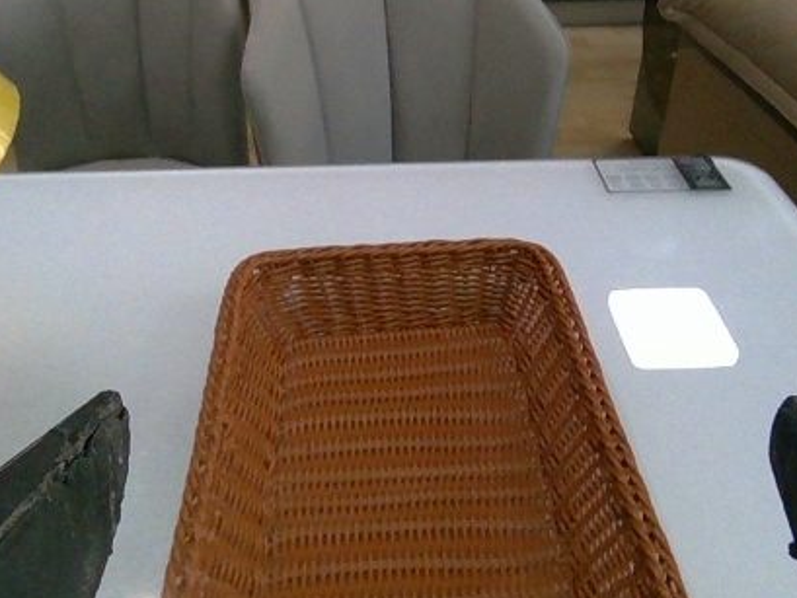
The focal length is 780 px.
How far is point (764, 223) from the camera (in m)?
0.771
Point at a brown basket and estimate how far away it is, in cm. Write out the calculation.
Location: (417, 521)
Edges: (189, 470), (636, 470)
Size in pixels = 636 - 189 = 447 px
Real size ≈ 24.4 cm
Depth = focal length · real size / size in pixels = 780 · 24.4 / 447 = 42.6 cm
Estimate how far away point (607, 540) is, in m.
0.413
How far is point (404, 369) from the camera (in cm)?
56.9
